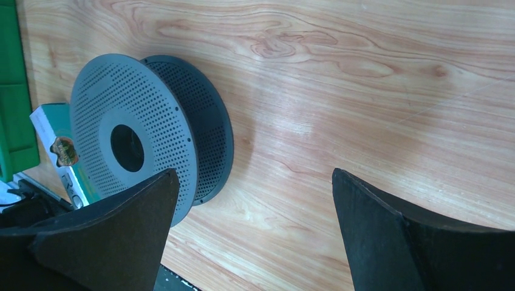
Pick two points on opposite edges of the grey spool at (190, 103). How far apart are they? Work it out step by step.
True size ≈ 16.5 cm
Endpoints: (174, 57), (221, 188)
Apparent size = sqrt((221 - 174)^2 + (188 - 57)^2) = 139 px
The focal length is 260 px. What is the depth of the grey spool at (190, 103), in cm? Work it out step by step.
Distance = focal length * true size / apparent size = 260 * 16.5 / 139 = 30.9 cm
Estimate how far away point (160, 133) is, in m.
0.25
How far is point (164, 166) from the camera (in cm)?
26.1
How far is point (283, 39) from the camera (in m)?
0.24
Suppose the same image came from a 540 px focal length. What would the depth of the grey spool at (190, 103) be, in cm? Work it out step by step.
Distance = focal length * true size / apparent size = 540 * 16.5 / 139 = 64.1 cm
